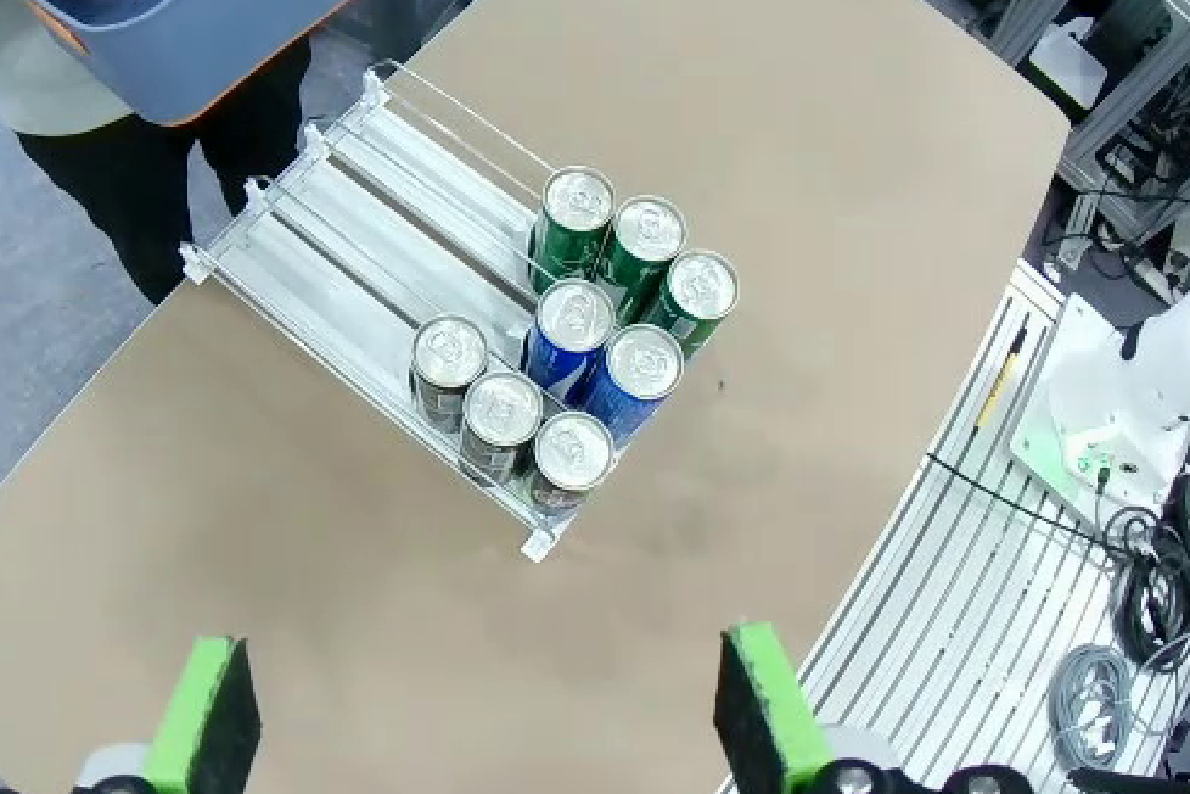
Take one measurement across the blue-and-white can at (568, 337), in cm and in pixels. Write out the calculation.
Actual size ≈ 4.4 cm
Edges: (537, 316), (593, 354)
Size in the image = √((593 - 537)² + (354 - 316)²) = 68 px
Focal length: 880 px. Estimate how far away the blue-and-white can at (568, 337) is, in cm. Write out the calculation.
Distance = focal length × actual size / size in the image = 880 × 4.4 / 68 = 56.9 cm
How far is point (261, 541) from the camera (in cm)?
64.8
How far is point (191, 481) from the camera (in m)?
0.659
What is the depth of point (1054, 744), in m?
0.743
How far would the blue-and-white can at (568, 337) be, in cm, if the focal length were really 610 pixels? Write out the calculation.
Distance = focal length × actual size / size in the image = 610 × 4.4 / 68 = 39.5 cm
